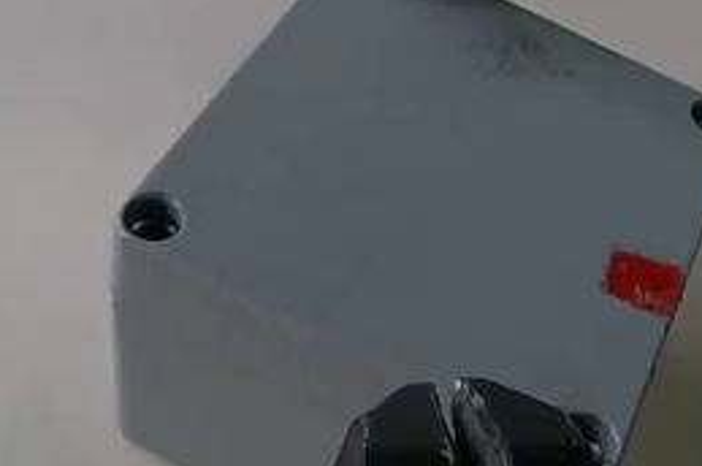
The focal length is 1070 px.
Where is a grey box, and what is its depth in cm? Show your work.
Location: (435, 191)
Edges: (154, 171), (656, 354)
Apparent span = sqrt((656 - 154)^2 + (354 - 171)^2) = 534 px
Real span ≈ 7.1 cm
Distance from the camera = focal length * real span / apparent span = 1070 * 7.1 / 534 = 14.2 cm
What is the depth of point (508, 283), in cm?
14.3
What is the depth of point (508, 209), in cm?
15.0
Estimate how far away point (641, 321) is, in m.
0.14
